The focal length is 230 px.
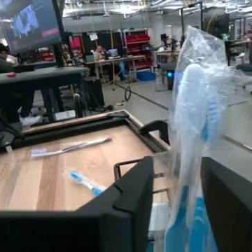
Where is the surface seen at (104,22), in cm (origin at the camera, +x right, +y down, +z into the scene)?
(-50.8, -255.3, 572.0)

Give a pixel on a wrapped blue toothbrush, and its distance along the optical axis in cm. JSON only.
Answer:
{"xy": [191, 105], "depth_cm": 9.9}

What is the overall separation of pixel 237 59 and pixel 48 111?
4634 millimetres

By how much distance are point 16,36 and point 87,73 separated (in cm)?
41.5

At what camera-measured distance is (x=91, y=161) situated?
0.493 meters

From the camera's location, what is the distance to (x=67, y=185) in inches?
16.55

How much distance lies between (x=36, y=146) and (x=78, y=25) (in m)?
5.709

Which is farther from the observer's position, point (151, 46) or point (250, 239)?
point (151, 46)

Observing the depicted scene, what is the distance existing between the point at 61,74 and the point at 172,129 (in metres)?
1.045

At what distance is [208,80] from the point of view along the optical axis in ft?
0.325

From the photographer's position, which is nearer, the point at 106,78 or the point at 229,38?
the point at 229,38

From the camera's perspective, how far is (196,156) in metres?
0.099

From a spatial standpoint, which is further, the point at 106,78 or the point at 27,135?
the point at 106,78

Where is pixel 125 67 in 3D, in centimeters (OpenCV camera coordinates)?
(1.0, -156.3, 606.2)

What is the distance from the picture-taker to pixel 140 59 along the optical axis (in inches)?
237.36

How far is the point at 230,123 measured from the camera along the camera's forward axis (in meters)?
2.821

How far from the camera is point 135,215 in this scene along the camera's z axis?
60 mm

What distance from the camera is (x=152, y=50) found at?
19.058 feet
